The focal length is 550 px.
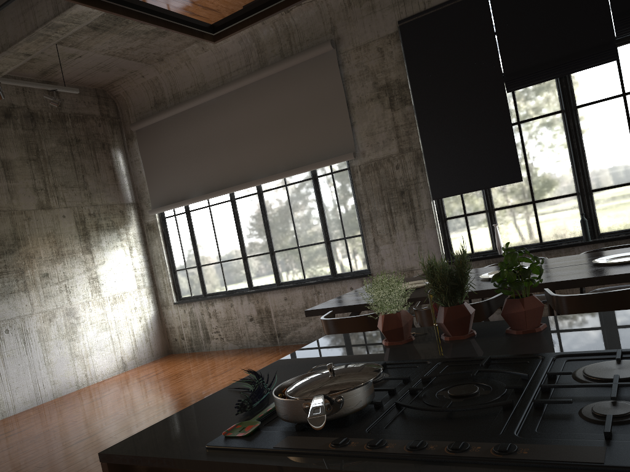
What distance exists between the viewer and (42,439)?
254 inches

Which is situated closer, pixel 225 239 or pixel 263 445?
pixel 263 445

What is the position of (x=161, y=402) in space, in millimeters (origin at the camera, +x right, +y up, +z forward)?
(-1983, -1931, 7046)

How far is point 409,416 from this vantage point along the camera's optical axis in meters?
1.28

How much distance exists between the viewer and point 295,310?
9069 millimetres

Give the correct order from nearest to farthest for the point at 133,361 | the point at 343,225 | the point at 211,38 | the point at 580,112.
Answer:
the point at 211,38, the point at 580,112, the point at 343,225, the point at 133,361

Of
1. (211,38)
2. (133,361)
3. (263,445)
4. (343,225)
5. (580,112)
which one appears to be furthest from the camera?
(133,361)

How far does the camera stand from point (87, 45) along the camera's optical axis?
328 inches

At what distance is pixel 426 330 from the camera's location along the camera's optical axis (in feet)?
7.18

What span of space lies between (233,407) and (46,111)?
30.3ft

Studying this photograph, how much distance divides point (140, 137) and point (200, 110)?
159 cm

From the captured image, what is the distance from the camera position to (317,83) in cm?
824

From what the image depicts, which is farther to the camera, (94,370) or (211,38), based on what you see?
(94,370)

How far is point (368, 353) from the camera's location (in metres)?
2.01

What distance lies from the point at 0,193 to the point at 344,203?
5.31m

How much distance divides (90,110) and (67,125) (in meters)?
0.64

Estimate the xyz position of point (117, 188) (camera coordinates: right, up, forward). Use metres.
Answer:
(-3.72, 1.23, 10.30)

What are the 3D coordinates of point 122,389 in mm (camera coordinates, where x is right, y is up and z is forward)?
(-2944, -2084, 8322)

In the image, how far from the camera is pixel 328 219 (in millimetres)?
8637

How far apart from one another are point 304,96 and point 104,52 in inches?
131

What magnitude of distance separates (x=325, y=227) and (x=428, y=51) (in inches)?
118

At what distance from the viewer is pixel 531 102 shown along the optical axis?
6.89 metres

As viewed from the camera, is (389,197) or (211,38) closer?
(211,38)
